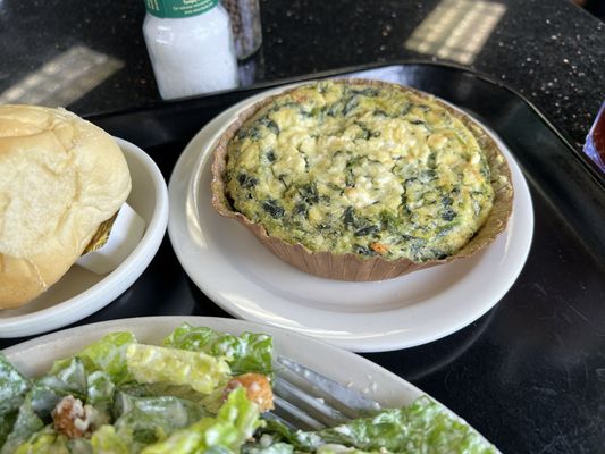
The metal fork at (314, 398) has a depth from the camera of 37 centimeters.
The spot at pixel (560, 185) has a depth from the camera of 49 centimeters.
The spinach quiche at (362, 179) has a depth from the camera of 44 centimeters.
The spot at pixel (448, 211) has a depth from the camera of 43 centimeters.
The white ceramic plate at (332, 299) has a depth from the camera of 44 centimeters.
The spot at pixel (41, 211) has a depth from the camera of 40 centimeters.
